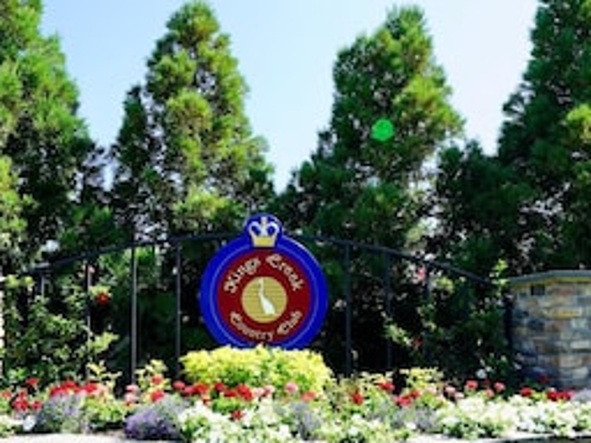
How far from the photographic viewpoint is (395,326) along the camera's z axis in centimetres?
691

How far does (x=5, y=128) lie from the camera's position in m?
7.07

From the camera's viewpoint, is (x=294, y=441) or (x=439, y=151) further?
(x=439, y=151)

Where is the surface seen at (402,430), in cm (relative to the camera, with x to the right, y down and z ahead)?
(73, 145, 387)

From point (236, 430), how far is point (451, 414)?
157cm

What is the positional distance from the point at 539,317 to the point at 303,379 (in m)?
2.32

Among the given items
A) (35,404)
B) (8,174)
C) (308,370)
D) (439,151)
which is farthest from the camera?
(439,151)

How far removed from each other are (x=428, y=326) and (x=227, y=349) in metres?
2.24

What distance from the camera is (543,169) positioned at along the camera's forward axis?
322 inches

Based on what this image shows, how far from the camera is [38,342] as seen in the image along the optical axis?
19.1ft

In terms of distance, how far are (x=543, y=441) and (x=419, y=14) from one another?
624cm

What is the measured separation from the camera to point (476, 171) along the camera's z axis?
8314 mm

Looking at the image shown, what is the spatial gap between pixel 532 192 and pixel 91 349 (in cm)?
588

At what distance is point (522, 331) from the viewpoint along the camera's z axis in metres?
5.84

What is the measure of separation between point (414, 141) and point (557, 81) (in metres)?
2.32

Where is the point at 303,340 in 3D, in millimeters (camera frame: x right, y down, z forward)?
(70, 1289, 6042)

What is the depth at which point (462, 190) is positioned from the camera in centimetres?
833

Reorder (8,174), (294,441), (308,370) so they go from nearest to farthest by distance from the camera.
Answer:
(294,441) → (308,370) → (8,174)

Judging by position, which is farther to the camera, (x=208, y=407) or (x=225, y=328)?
(x=225, y=328)

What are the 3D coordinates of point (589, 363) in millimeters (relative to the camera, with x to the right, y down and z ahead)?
(2631, 1311, 5277)

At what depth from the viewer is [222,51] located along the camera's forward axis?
8527 millimetres

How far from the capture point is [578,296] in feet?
17.6

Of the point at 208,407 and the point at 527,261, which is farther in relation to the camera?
the point at 527,261
